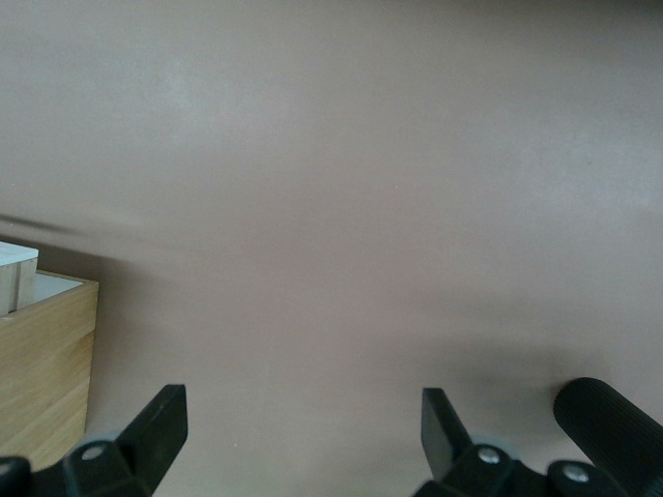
1. Depth to the point at (242, 298), please. Tell me briefly.
Its depth is about 0.59 m.
2. Depth to the point at (61, 472), please. Tell me briefly.
Its depth is about 0.10 m.
3. Depth to the point at (121, 473), please. Tell me briefly.
Its depth is about 0.10 m.
4. Depth to the point at (272, 145), please. Tell me briefly.
Its depth is about 0.54 m.
5. Depth to the point at (185, 238), please. Tell me briefly.
Its depth is about 0.57 m.
6. Depth to the point at (480, 112), please. Tell me briefly.
Its depth is about 0.53 m.
